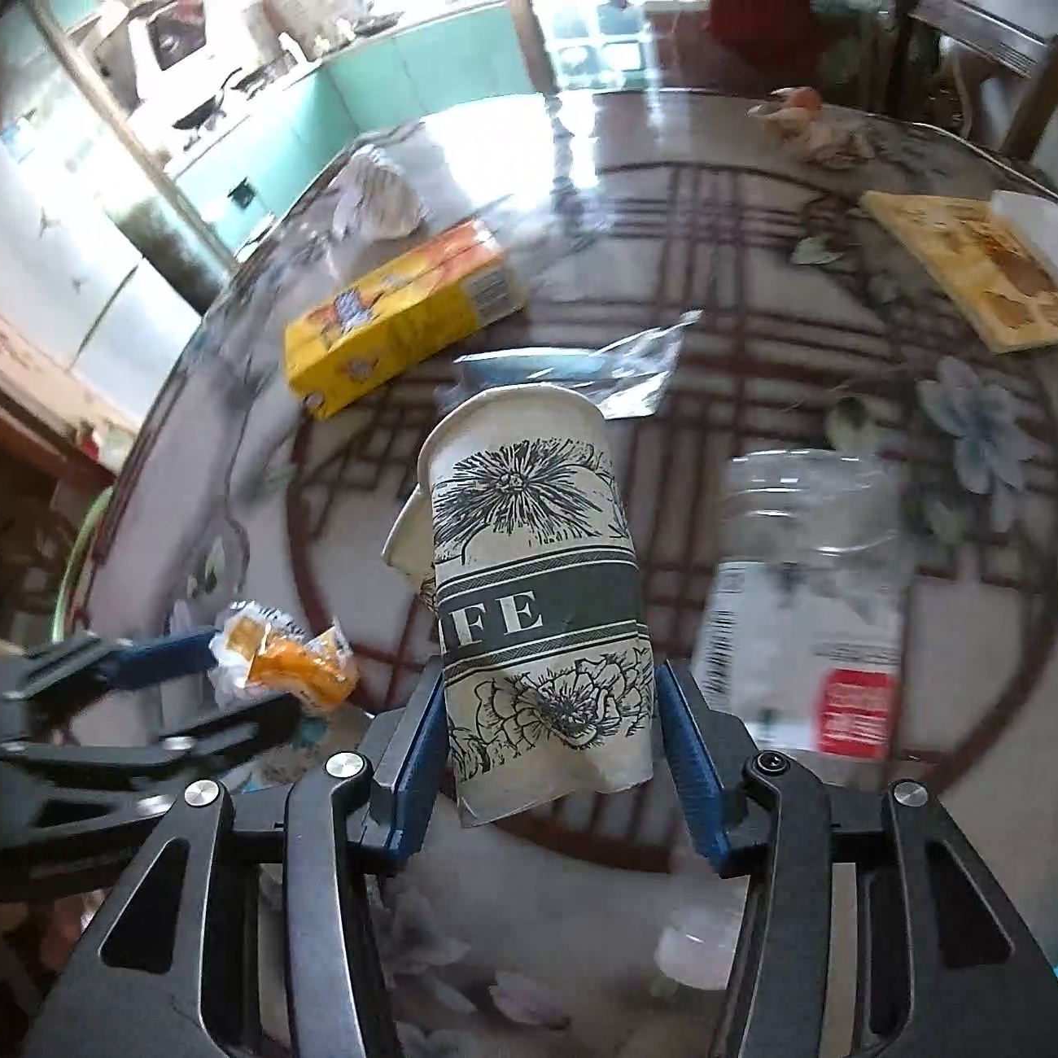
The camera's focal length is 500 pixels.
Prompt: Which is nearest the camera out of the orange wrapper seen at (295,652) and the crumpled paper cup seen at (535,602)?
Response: the crumpled paper cup

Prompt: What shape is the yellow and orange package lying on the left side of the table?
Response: A long rectangular box

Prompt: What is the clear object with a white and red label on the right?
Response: It is an empty-looking clear plastic jar or bottle.

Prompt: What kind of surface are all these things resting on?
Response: A shiny table with a floral and lattice pattern

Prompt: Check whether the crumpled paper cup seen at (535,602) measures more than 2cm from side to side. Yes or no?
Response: yes

